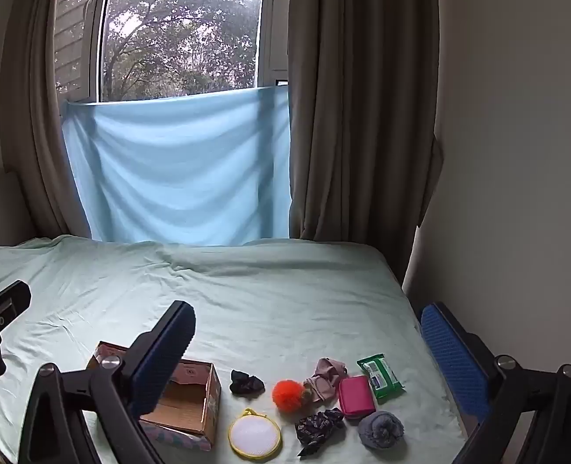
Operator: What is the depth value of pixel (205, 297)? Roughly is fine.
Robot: It's roughly 83 cm from the lens.
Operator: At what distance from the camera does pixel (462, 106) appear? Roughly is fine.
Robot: 66 cm.
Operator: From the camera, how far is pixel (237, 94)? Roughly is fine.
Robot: It's roughly 101 cm from the lens.
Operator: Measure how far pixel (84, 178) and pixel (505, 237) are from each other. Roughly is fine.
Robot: Around 180 cm, point to point.
